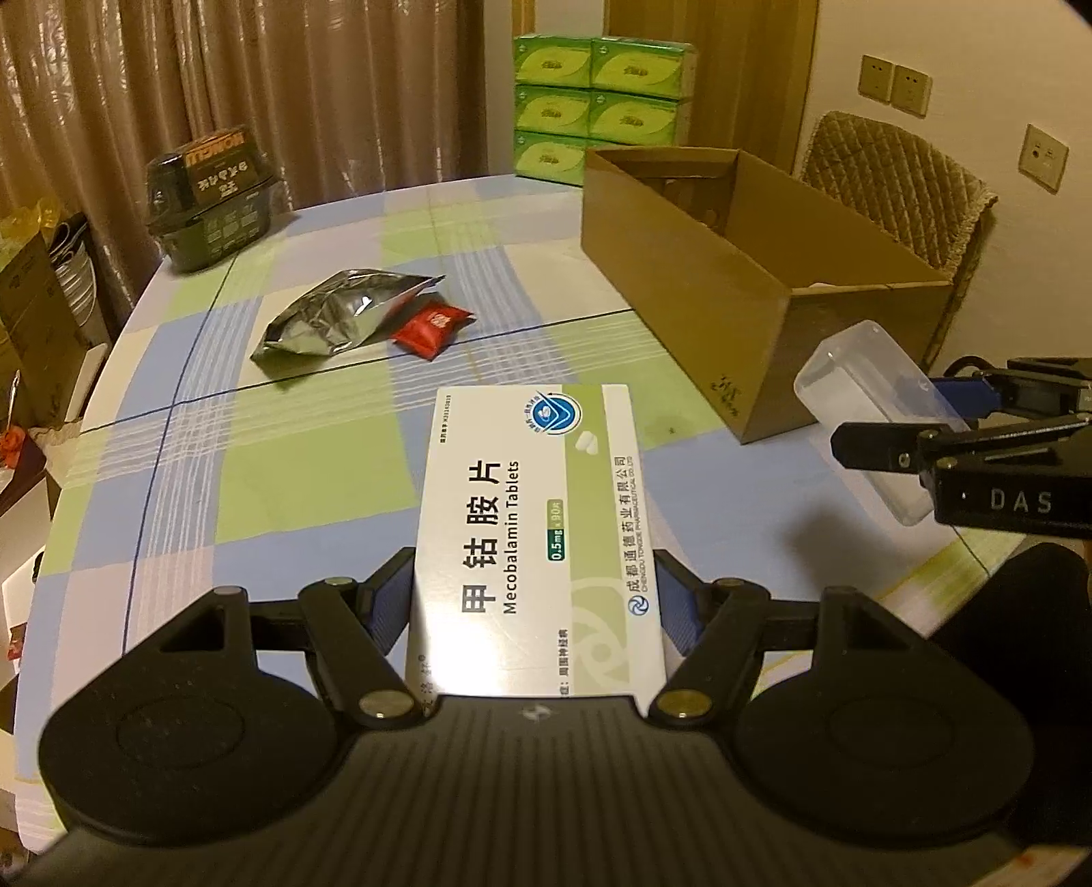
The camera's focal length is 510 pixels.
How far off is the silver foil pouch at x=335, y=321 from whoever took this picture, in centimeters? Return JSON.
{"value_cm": 41.8}
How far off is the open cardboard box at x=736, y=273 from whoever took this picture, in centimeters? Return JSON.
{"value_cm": 30.8}
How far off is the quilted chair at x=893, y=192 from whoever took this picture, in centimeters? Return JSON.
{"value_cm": 66.9}
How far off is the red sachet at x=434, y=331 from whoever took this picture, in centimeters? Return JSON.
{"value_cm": 43.0}
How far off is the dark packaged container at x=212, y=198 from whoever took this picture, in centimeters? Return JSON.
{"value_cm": 51.2}
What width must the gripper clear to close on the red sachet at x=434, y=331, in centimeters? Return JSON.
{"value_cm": 4.2}
